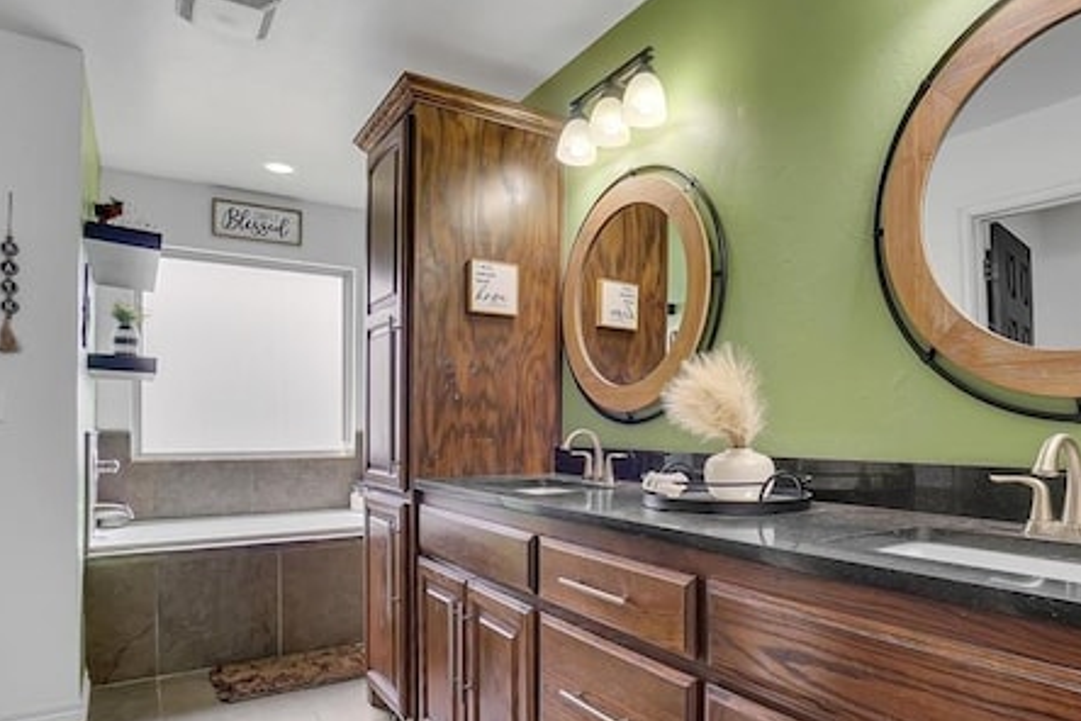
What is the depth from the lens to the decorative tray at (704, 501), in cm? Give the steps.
Edges: (645, 506), (810, 490)
True size across the view: about 37.1 cm
Apparent size = sqrt((810 - 645)^2 + (506 - 490)^2) = 166 px
Focal length: about 720 px
Distance from the camera = focal length * true size / apparent size = 720 * 37.1 / 166 = 160.9 cm
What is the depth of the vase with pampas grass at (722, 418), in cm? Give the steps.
Edges: (698, 354), (750, 501)
True size across the view: about 36.9 cm
Apparent size = sqrt((750 - 698)^2 + (501 - 354)^2) = 156 px
Distance from the camera = focal length * true size / apparent size = 720 * 36.9 / 156 = 170.3 cm
